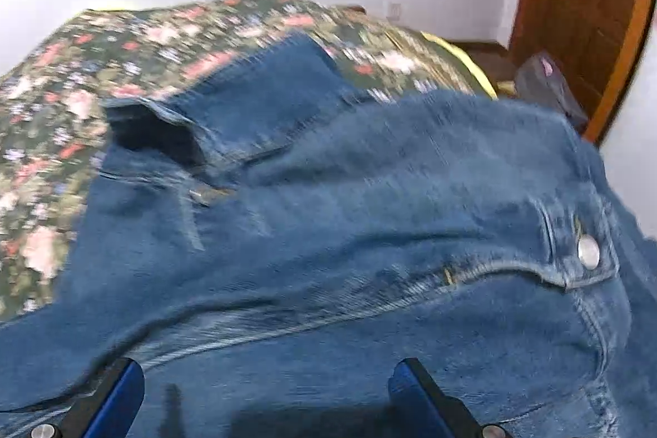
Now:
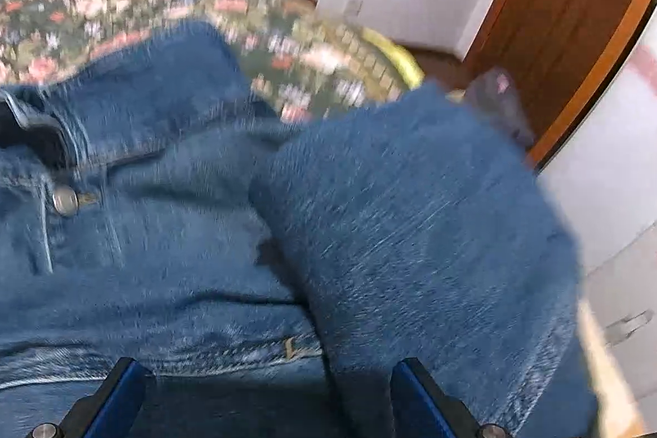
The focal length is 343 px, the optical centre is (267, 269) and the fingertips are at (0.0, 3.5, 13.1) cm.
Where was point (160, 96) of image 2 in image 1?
[278, 99]
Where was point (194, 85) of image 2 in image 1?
[308, 89]
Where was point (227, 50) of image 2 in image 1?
[326, 58]
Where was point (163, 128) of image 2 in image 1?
[288, 126]
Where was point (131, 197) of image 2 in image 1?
[266, 186]
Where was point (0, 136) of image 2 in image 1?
[130, 139]
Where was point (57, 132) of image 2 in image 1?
[192, 133]
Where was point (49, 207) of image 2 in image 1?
[189, 199]
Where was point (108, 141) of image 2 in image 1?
[239, 140]
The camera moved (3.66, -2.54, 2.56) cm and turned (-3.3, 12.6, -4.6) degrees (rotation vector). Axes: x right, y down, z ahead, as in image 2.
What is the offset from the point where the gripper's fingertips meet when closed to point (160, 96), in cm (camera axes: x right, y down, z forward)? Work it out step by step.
Match in image 1: (278, 99)
Lens distortion: too large to triangulate
Depth: about 18.1 cm
Right of the camera: about -6.5 cm
Down from the camera: about -10.5 cm
Offset = (right, down, depth) - fingertips = (-6.5, -10.5, 18.1) - (0.0, 3.5, 13.1) = (-6.5, -14.0, 5.0) cm
Would closing now pinch that exact spot? no
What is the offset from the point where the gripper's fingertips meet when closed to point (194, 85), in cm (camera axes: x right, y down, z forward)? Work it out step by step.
Match in image 1: (308, 89)
Lens distortion: too large to triangulate
Depth: about 18.0 cm
Right of the camera: about -4.4 cm
Down from the camera: about -11.0 cm
Offset = (right, down, depth) - fingertips = (-4.4, -11.0, 18.0) - (0.0, 3.5, 13.1) = (-4.4, -14.5, 4.9) cm
Would closing now pinch that exact spot? no
